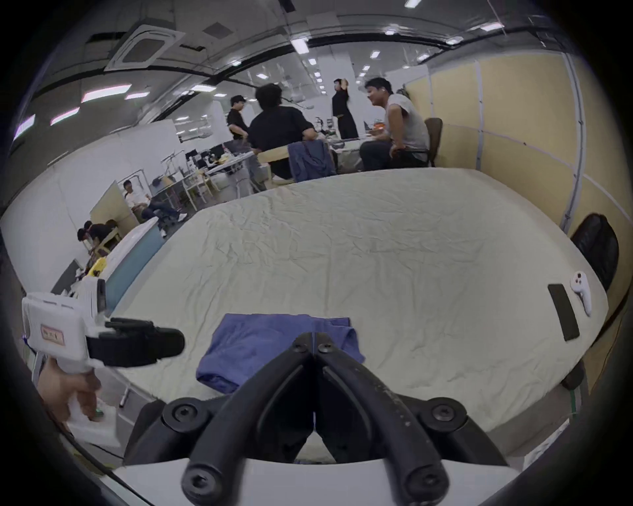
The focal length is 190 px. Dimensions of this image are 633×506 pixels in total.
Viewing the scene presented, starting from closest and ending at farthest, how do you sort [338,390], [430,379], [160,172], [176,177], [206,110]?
1. [338,390]
2. [430,379]
3. [176,177]
4. [160,172]
5. [206,110]

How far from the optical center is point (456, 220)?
48.7 cm

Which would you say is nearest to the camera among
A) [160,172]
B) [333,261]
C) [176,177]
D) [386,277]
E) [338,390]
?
[338,390]

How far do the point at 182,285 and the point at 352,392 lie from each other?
0.691 metres

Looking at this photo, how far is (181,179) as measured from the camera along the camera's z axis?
2.817 m

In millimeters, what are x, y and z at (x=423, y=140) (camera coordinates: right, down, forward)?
(796, -846, 1089)

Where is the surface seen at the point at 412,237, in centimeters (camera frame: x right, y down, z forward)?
(26.7, -4.5, 47.6)

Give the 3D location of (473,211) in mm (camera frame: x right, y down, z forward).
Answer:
(556, -148, 499)

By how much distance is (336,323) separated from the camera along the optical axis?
0.324 metres

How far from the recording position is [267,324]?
0.335 meters

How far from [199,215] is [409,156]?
156.9 cm

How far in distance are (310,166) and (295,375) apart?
1395mm

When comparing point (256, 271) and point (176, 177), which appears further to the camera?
point (176, 177)

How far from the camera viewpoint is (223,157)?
1708 millimetres

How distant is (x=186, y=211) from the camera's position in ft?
11.893

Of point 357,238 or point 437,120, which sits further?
point 437,120

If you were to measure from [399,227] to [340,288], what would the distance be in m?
0.274

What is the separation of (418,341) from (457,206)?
54.6cm

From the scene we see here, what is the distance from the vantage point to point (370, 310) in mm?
343

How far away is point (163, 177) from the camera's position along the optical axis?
3047 mm

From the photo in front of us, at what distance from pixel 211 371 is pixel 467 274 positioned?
55.0 centimetres

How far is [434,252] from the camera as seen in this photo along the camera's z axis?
0.415 meters

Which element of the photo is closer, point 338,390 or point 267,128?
point 338,390
